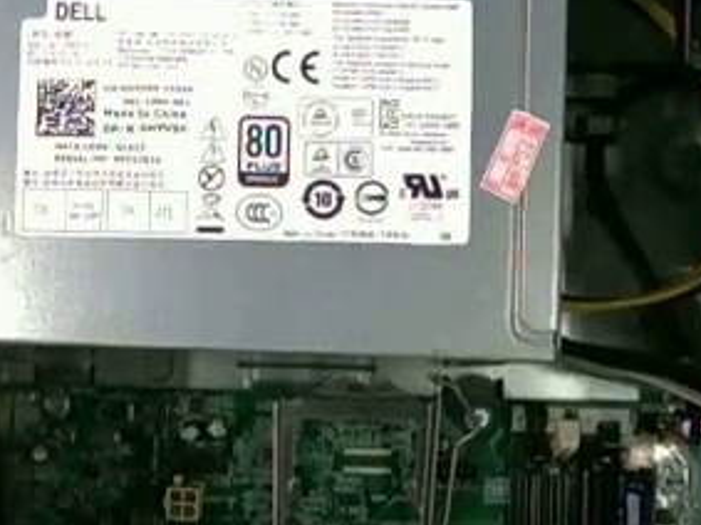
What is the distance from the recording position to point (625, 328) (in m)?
0.32

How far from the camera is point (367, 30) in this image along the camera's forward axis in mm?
173

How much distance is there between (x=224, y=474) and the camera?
300mm

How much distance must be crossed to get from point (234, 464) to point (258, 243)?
0.492 feet

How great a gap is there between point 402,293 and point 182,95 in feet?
0.17

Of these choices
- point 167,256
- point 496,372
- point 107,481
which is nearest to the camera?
point 167,256

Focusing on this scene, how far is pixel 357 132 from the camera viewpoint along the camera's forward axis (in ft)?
0.56

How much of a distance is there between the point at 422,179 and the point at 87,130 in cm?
5.8

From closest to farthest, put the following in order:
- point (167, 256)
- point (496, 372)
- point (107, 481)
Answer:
point (167, 256) → point (107, 481) → point (496, 372)

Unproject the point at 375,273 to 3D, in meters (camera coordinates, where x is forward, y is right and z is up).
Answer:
(0.169, 0.004, -0.002)

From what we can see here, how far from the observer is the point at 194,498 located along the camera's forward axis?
29.7 centimetres

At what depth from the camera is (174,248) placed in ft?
0.55

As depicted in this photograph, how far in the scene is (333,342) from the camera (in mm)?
167

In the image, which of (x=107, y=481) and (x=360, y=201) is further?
(x=107, y=481)

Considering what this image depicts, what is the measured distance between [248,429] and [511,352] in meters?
0.15

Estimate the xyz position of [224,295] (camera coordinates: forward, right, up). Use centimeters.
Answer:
(16.7, -2.2, -0.6)

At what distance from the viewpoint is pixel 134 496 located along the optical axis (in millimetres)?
298

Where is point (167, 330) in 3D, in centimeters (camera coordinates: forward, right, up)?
(16.5, -3.1, -1.2)

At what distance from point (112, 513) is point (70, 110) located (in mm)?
168

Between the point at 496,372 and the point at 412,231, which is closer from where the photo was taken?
the point at 412,231

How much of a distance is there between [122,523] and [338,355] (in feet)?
0.52

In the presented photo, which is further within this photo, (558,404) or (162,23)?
(558,404)

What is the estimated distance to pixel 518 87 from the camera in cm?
17.4
